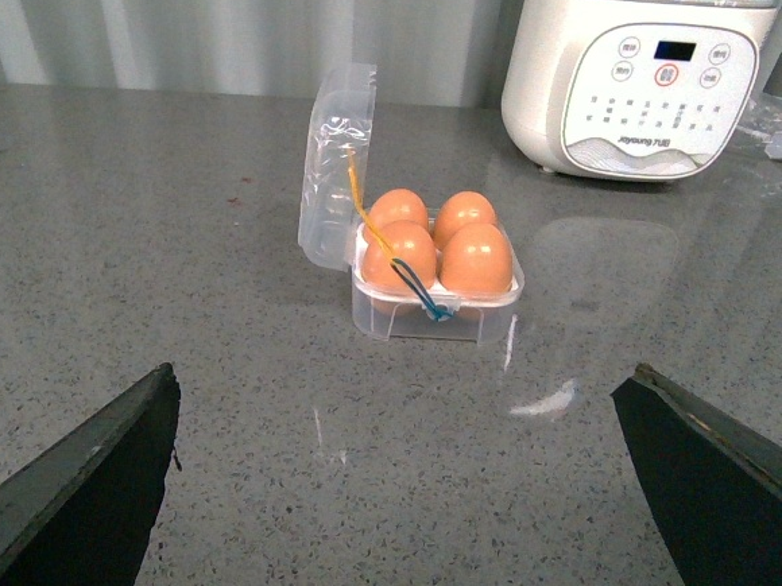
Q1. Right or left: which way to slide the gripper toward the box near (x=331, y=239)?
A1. Left, I think.

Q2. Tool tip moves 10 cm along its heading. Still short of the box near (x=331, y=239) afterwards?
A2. Yes.

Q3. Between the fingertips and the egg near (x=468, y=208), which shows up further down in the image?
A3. In the image, the fingertips appear further down.

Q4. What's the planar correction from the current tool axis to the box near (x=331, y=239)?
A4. Go 0.019 m left and 0.064 m down.

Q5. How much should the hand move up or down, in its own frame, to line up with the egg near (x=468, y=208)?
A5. Shift 0.062 m down.

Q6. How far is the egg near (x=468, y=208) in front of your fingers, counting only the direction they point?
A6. Around 0.228 m to go.

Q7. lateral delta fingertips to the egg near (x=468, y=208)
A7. 0.064 m right or so.

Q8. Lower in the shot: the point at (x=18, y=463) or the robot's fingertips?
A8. The point at (x=18, y=463) is lower in the shot.

